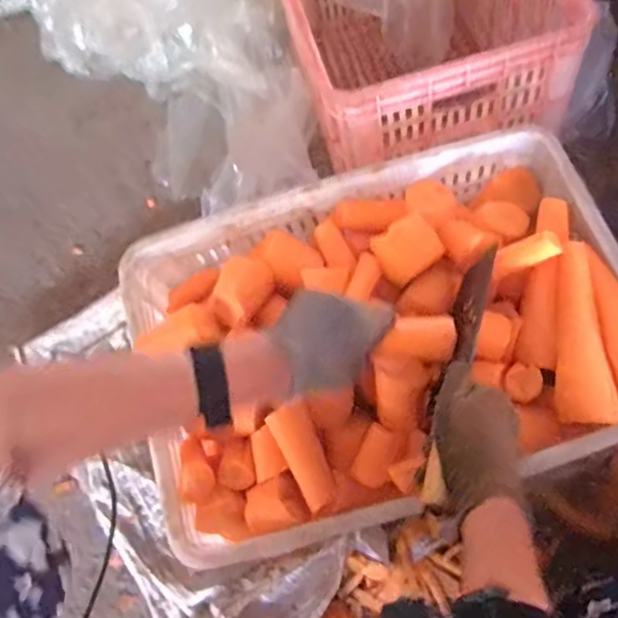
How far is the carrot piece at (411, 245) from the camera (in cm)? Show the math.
Edge pixels: (380, 268), (433, 228)
True span ≈ 7.1 cm
Span in the image = √((433 − 380)² + (268 − 228)²) = 66 px
Focal length ≈ 560 px
Depth = focal length × true span / span in the image = 560 × 7.1 / 66 = 60.2 cm
